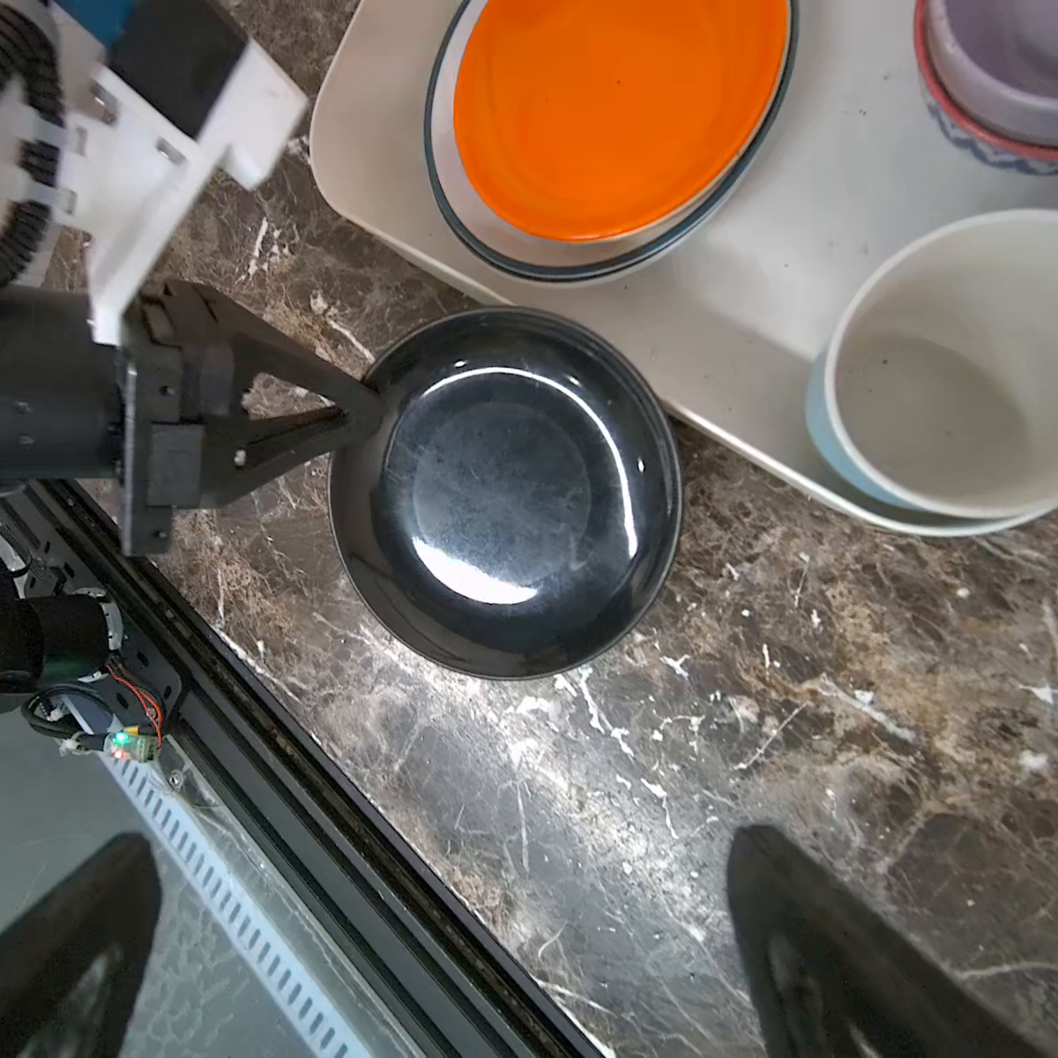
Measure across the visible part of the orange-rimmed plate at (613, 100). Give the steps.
True size ≈ 14.6 cm
Opposite edges: (454, 121), (763, 121)
Size in pixels = 763 - 454 = 309 px
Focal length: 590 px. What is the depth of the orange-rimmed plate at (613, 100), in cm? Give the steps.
Distance = focal length · true size / size in pixels = 590 · 14.6 / 309 = 27.9 cm
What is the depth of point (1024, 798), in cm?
24.7
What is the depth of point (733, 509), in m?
0.295
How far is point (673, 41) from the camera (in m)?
0.279
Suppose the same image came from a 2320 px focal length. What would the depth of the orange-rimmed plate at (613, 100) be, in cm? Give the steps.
Distance = focal length · true size / size in pixels = 2320 · 14.6 / 309 = 109.6 cm
